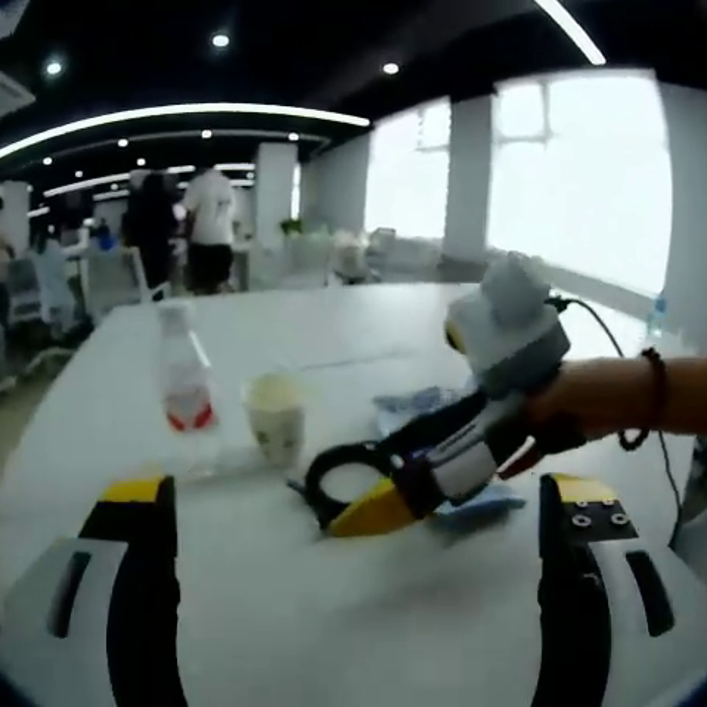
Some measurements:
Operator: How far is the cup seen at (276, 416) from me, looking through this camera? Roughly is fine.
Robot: approx. 27 cm
